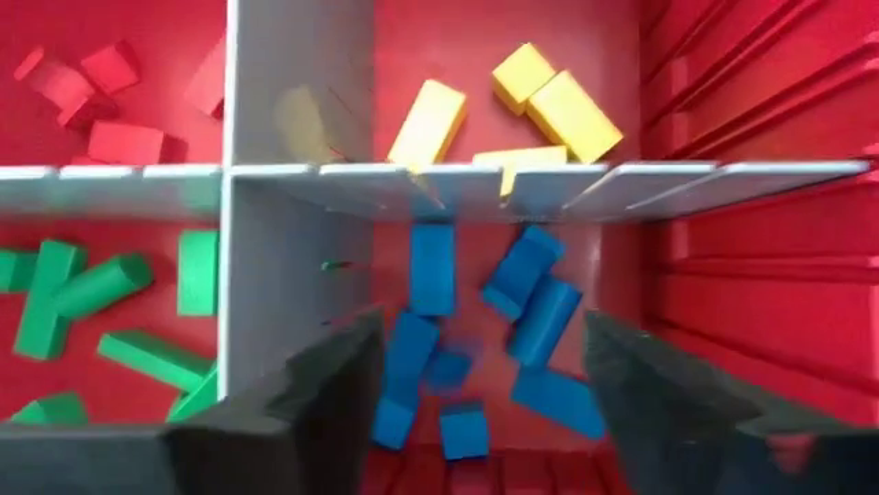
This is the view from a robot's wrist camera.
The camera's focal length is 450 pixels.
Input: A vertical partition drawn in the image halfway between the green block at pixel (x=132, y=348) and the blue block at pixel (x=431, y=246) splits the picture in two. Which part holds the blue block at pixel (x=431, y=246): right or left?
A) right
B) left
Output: A
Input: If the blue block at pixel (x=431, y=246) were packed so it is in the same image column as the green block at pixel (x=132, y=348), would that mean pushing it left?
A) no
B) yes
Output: B
